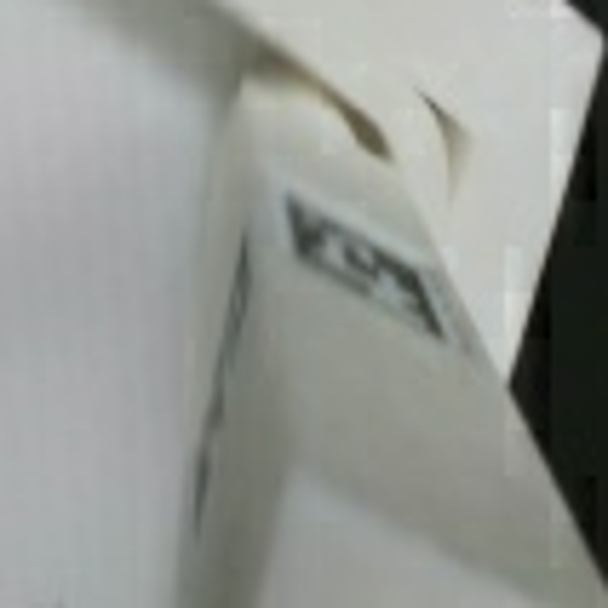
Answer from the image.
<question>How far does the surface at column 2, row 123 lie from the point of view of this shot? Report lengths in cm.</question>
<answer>19.1 cm</answer>
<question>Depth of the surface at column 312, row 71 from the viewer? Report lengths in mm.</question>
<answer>172 mm</answer>
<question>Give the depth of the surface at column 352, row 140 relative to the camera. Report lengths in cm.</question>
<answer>17.6 cm</answer>
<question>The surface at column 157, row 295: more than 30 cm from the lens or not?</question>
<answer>No</answer>
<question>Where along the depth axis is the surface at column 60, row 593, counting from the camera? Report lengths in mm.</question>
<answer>208 mm</answer>
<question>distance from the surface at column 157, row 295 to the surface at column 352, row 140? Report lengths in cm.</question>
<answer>5.0 cm</answer>
